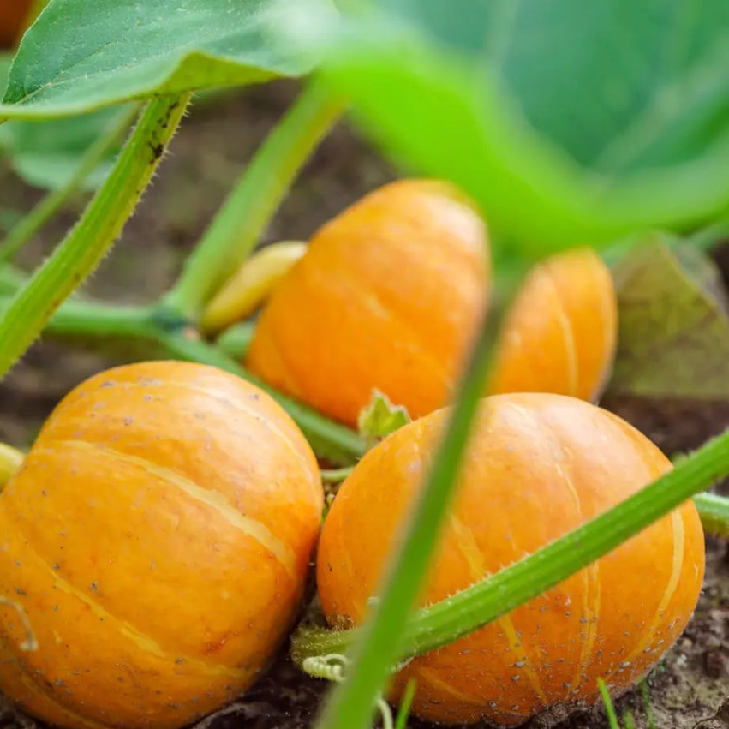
[request] Give me the range from the camera to the orange pumpkin seen at (x=505, y=527). (Unit: mm)
[reply] Depth: 767 mm.
[request] Judging from the image, how far is the orange pumpkin seen at (x=505, y=527) from the thick green stem seen at (x=48, y=283)? (Unit: mm)
[reply] Roughly 258 mm.
[request] Order the thick green stem seen at (x=48, y=283) and the surface at (x=699, y=79) by distance to the camera: which is closest?
[reply] The surface at (x=699, y=79), by the look of it.
[request] What's the distance to the surface at (x=35, y=563) from the camera position? (Unit: mm)
[reply] It's about 808 mm away.
[request] Estimate the distance that separates the surface at (x=235, y=503) and the surface at (x=699, y=79). (Unit: mm)
[reply] Straight line: 325 mm.
